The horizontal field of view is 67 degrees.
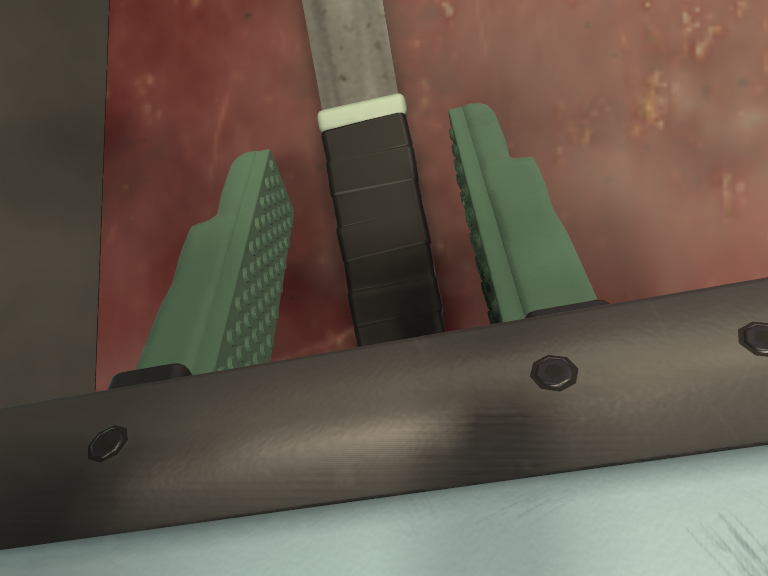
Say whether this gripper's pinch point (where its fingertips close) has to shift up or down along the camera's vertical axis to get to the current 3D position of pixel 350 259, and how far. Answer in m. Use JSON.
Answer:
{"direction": "down", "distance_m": 0.024}

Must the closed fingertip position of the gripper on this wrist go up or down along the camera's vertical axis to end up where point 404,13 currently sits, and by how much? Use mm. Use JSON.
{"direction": "up", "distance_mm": 50}

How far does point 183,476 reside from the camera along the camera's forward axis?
0.061 meters

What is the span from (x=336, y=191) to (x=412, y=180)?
0.022 m

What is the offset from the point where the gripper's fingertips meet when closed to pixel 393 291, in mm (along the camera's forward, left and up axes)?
(14, -7, -33)

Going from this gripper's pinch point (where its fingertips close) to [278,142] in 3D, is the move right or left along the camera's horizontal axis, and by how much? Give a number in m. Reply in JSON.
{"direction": "left", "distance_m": 0.028}

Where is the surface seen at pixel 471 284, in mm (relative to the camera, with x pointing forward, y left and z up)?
(167, -25, 1)

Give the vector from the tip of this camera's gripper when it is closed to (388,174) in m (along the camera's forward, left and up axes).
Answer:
(0.016, -0.006, 0.000)

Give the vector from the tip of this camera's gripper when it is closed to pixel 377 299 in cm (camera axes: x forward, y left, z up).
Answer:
(1.4, -0.3, -3.5)

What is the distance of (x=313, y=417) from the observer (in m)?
0.063

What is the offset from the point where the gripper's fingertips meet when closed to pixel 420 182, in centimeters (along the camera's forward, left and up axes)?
(2.2, -1.5, -0.1)

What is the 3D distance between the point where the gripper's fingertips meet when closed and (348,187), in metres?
0.018

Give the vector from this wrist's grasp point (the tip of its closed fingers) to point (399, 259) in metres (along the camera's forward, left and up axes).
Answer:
(0.014, -0.009, -0.024)

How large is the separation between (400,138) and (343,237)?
3.2 centimetres

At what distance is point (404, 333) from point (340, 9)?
97mm

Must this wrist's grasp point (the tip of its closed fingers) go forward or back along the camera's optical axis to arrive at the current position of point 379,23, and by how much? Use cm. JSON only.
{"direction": "forward", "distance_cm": 2.1}

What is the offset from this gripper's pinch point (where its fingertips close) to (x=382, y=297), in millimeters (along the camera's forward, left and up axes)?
(14, -4, -35)

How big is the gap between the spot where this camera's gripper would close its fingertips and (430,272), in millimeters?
35

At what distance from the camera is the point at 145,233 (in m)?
0.181

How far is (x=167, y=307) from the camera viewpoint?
0.342ft
